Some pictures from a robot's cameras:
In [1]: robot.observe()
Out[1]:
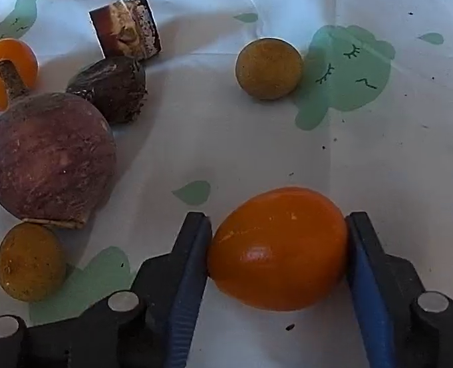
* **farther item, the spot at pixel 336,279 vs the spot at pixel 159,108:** spot at pixel 159,108
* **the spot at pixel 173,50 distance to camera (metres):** 0.205
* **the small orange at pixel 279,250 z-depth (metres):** 0.100
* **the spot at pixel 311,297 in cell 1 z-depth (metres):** 0.104
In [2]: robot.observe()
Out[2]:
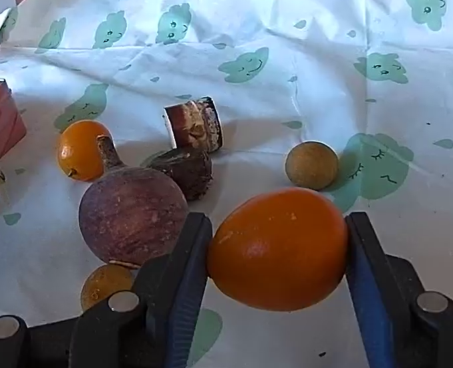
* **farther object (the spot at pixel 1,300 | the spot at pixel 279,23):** spot at pixel 279,23
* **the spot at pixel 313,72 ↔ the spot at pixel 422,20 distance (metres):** 0.148
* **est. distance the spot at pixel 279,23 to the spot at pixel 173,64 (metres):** 0.122
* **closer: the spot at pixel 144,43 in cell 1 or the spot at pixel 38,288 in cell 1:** spot at pixel 38,288 in cell 1
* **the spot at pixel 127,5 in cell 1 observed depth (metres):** 0.182
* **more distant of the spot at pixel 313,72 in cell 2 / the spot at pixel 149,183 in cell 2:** spot at pixel 313,72 in cell 2
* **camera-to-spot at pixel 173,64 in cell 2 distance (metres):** 0.382
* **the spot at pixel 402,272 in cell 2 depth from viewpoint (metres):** 0.084
